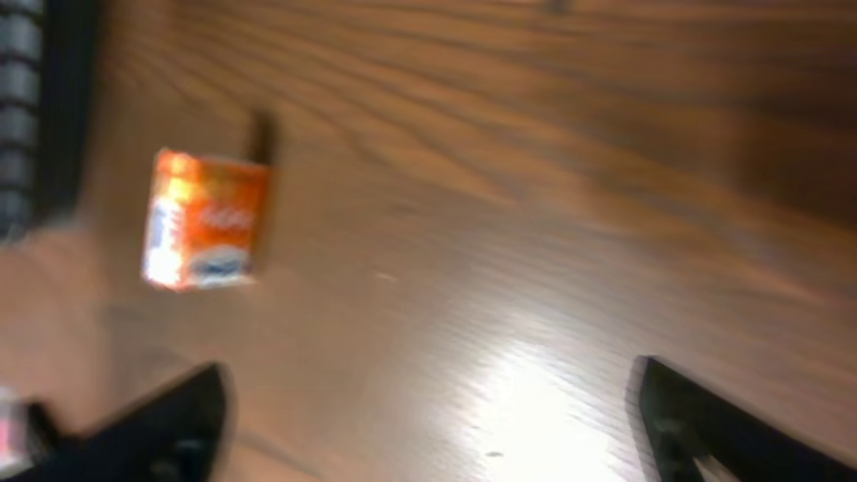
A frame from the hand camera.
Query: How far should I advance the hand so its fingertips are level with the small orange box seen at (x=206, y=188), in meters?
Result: ~0.152 meters
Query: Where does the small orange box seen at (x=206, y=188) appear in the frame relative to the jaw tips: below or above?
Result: above
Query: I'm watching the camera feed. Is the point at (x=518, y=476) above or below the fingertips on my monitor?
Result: below
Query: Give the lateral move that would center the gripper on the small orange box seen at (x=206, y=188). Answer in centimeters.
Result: 11.9 centimeters left
